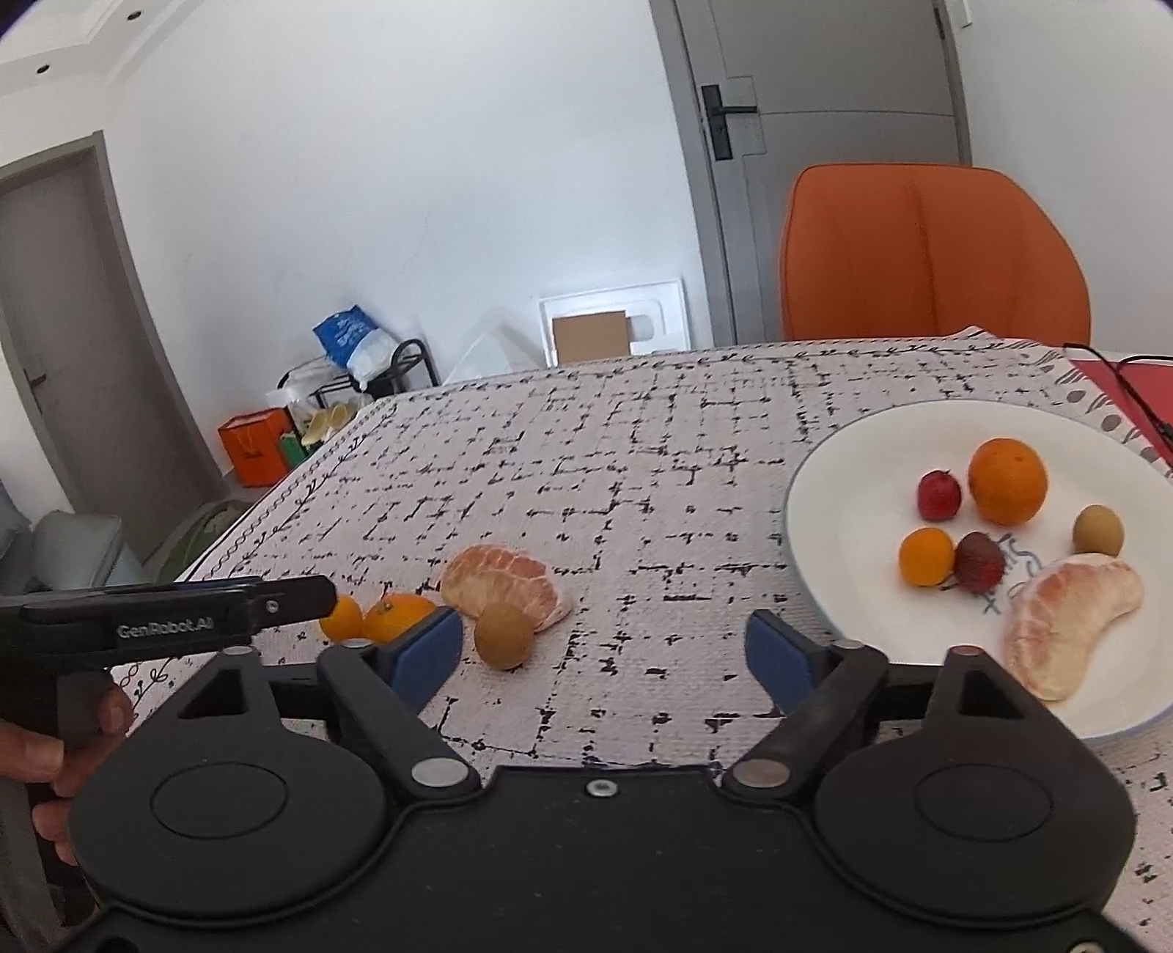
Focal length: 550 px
Q: If I drew a straight line from the white plate near (849, 507) to the brownish-yellow round fruit near (503, 636), how long would it be?
a: 32 centimeters
b: 16 centimeters
c: 22 centimeters
A: b
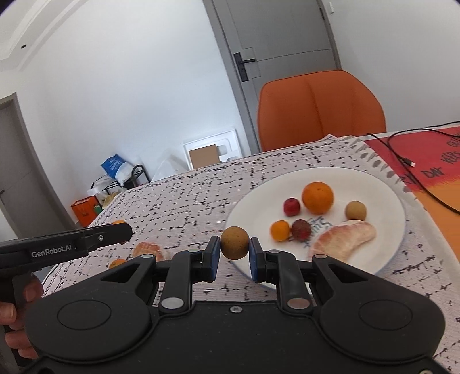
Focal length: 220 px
Q: If I drew a straight line from the white plate near (261, 206) to the dark red fruit near (291, 206), how long would it be in centimetres? A rough figure will do.
A: 4 centimeters.
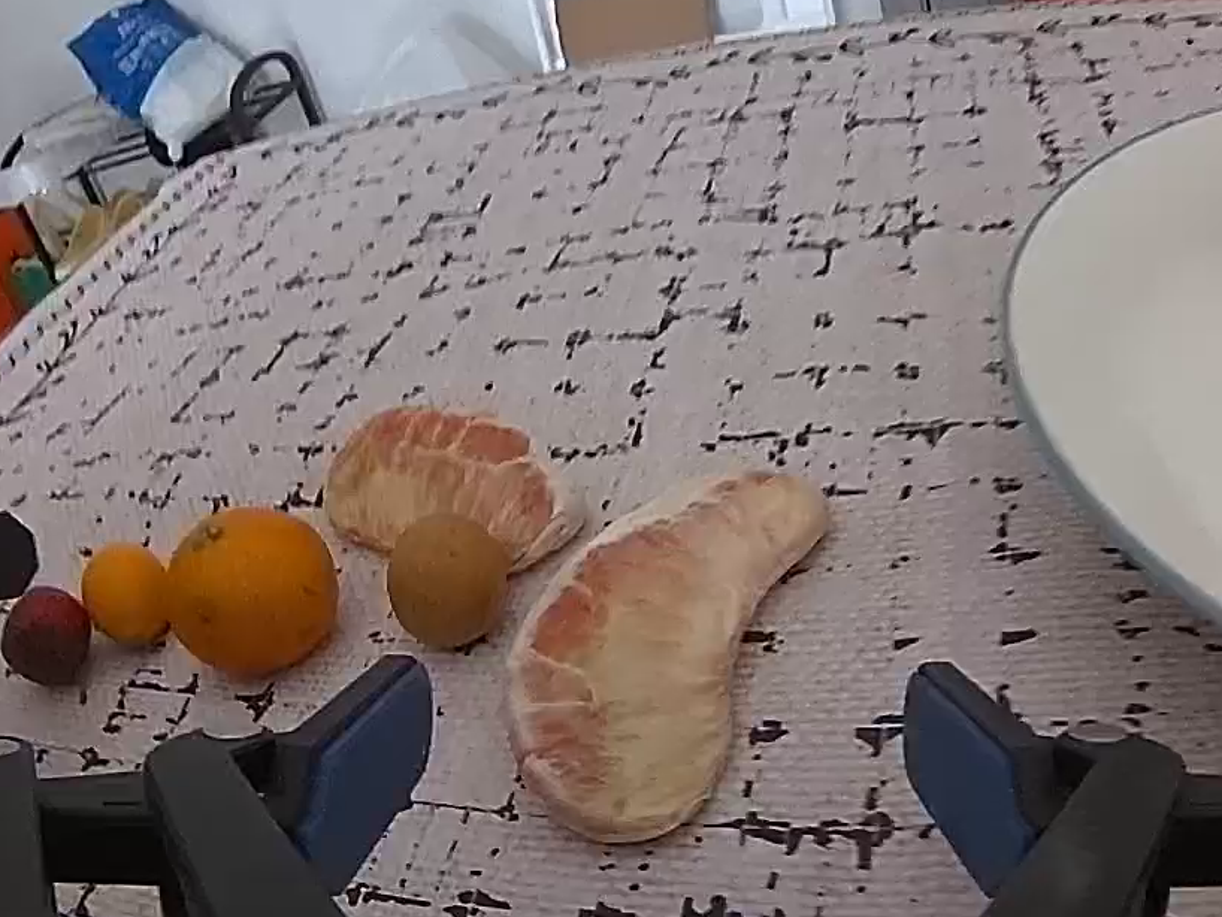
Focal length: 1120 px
Q: If I drew a straight line from the smaller peeled segment near (619, 668) to the brownish round fruit near (445, 560), how long would it be?
a: 5 centimeters
b: 3 centimeters
A: a
